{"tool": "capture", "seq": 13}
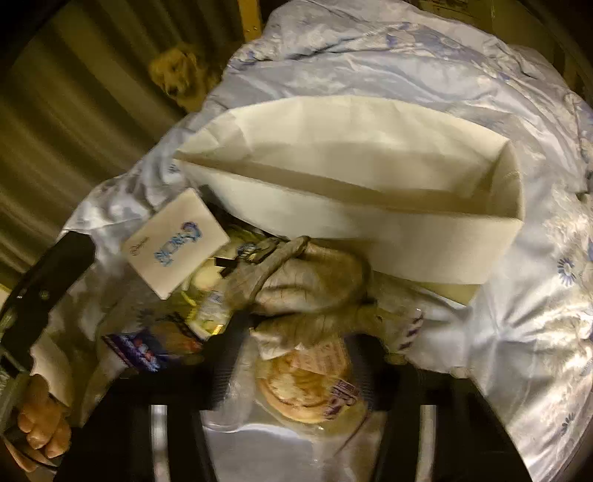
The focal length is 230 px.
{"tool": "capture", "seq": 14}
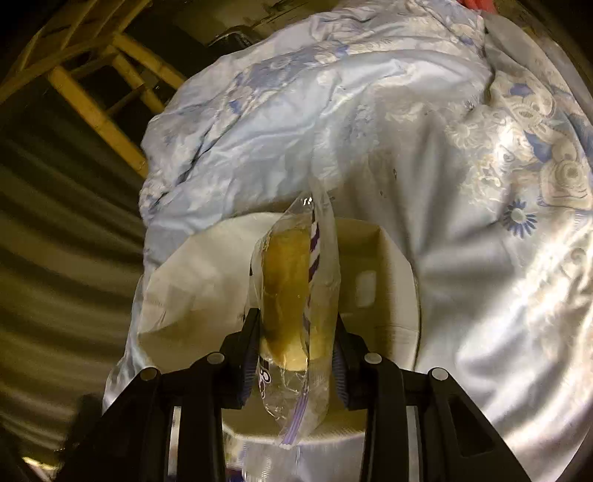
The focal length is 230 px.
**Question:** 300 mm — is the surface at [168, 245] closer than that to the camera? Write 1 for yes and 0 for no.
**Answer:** 0

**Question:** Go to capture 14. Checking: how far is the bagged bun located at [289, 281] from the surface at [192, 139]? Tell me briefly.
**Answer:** The distance is about 476 mm.

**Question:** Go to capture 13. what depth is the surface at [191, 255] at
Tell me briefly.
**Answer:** Close to 205 mm.

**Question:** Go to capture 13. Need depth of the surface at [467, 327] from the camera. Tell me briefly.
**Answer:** Looks like 137 mm.

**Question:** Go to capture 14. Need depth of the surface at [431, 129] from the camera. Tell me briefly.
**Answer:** 148 mm from the camera.

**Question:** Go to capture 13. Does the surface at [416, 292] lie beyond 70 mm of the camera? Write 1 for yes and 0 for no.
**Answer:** 1

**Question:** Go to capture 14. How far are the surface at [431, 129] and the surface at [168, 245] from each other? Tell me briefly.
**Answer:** approx 502 mm

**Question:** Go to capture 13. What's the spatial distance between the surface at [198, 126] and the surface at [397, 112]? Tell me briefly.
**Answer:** My estimate is 358 mm.

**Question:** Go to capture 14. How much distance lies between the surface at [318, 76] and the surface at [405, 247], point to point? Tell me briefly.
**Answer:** They're about 282 mm apart.

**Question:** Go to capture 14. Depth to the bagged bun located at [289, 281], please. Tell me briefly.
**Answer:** It's roughly 109 mm from the lens.

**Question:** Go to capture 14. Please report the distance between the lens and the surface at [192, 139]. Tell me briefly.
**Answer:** About 427 mm from the camera.

